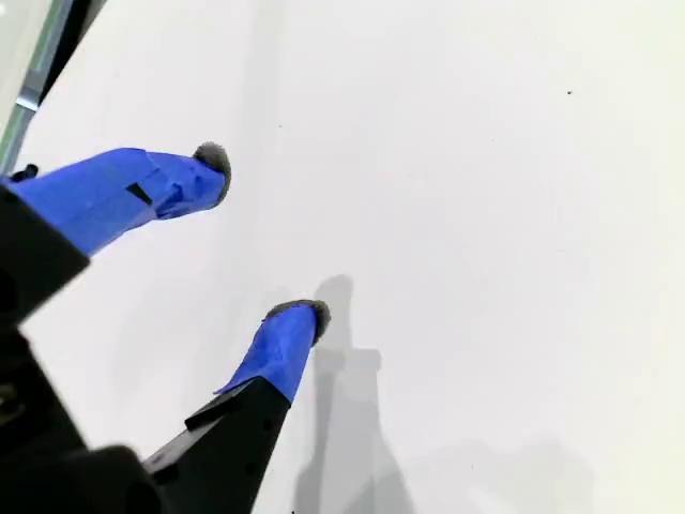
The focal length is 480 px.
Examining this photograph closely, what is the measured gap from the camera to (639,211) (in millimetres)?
114

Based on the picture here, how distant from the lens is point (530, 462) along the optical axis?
0.117 metres

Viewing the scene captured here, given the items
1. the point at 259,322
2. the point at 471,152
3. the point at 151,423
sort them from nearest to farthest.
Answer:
the point at 471,152 < the point at 259,322 < the point at 151,423

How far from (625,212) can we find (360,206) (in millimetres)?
90

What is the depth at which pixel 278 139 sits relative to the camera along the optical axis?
0.234m

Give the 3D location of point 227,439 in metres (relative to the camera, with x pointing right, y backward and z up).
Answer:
(-0.022, -0.088, -0.033)

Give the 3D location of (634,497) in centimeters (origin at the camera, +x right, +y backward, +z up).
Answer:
(6.0, -10.1, -5.0)

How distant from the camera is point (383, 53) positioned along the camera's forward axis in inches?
7.63

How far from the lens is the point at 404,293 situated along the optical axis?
157 millimetres

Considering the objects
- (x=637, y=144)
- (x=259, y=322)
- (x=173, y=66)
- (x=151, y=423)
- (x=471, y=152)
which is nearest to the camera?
(x=637, y=144)

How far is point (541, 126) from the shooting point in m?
0.137

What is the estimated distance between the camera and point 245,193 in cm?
24.5

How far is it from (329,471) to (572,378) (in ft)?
0.279

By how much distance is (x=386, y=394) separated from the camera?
15.1cm

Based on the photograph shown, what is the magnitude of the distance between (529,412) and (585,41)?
101 millimetres

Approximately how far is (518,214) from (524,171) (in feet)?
0.041

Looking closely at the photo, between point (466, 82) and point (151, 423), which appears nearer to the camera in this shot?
point (466, 82)

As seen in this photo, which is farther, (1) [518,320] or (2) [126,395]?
(2) [126,395]

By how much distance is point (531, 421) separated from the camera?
11.9 cm

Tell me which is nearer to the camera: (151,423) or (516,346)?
(516,346)

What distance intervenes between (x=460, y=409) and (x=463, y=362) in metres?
0.013

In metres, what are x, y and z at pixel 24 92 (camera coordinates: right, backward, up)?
(-0.664, -0.997, 0.337)

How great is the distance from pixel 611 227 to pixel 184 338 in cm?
20.6
